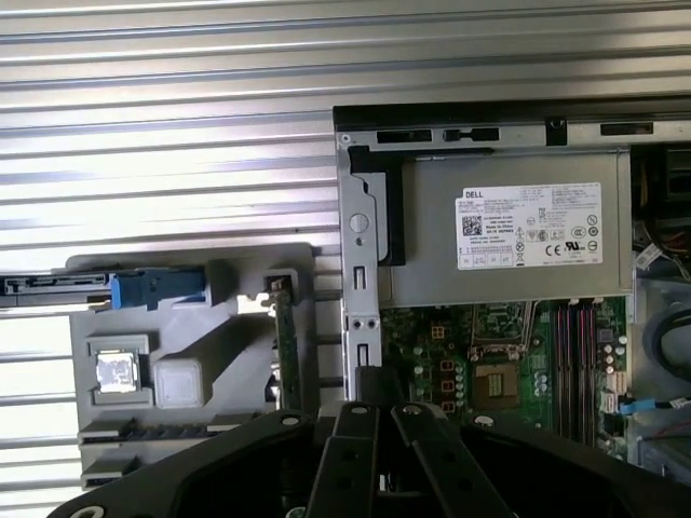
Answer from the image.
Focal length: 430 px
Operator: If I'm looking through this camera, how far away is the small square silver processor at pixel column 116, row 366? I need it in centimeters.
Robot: 36.3
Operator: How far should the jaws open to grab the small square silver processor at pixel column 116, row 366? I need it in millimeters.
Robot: 36
